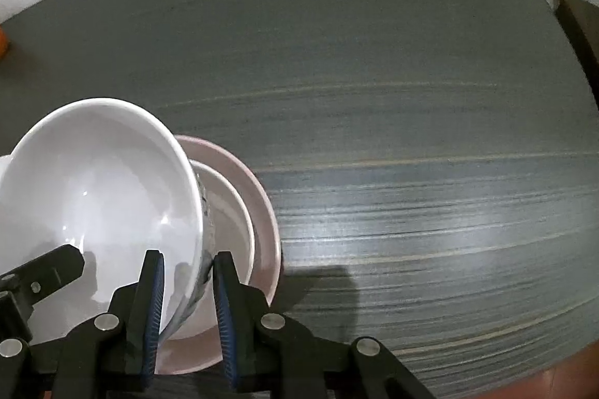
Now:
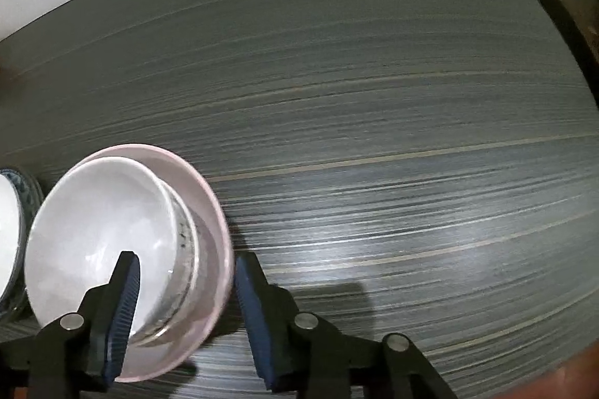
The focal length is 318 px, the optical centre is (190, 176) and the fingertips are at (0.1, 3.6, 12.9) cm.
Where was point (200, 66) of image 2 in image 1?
[223, 55]
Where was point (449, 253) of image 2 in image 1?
[452, 255]
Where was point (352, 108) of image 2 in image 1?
[365, 110]
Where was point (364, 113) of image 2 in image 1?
[377, 116]
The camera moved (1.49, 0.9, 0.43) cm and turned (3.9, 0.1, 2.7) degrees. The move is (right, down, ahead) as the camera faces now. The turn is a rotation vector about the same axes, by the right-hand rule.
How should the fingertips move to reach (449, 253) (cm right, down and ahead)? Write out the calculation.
Same point in image 1: (452, 255)
Lens distortion: too large to triangulate
Estimated depth ≈ 17.9 cm
Right of the camera ≈ 20.0 cm
Down from the camera ≈ 5.9 cm
Offset = (right, down, depth) − fingertips = (20.0, 5.9, 17.9) − (0.1, 3.6, 12.9) = (19.9, 2.3, 5.0) cm
Would the fingertips close on that exact spot? no
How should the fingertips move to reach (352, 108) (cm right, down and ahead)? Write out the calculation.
Same point in image 1: (365, 110)
Lens distortion: too large to triangulate
Estimated depth ≈ 24.3 cm
Right of the camera ≈ 13.9 cm
Down from the camera ≈ -5.8 cm
Offset = (right, down, depth) − fingertips = (13.9, -5.8, 24.3) − (0.1, 3.6, 12.9) = (13.8, -9.4, 11.4) cm
Would the fingertips close on that exact spot? no
